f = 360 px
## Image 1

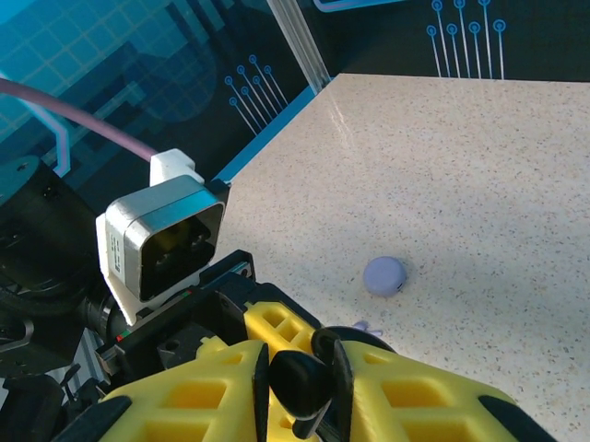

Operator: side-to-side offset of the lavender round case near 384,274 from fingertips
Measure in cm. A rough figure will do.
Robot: right 10
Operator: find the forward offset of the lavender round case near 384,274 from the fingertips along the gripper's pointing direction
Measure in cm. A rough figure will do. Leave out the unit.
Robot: 28
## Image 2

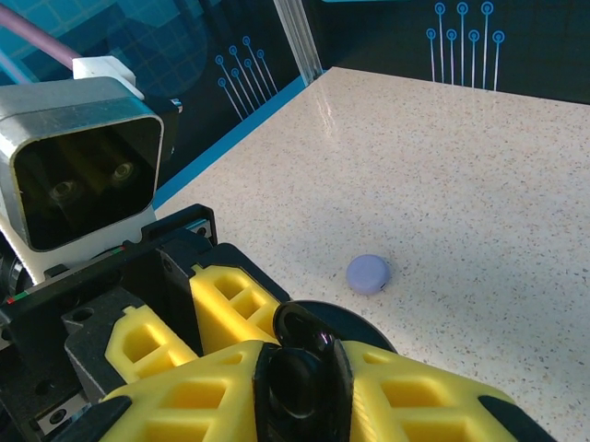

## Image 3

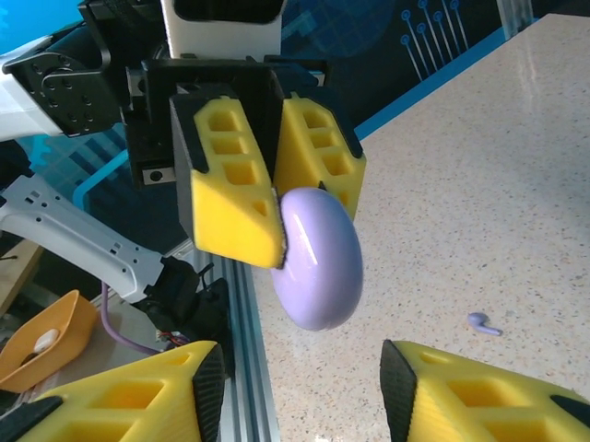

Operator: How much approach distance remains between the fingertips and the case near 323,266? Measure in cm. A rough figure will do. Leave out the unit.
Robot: 2
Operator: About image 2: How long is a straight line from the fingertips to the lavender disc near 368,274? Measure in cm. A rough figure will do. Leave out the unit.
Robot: 33
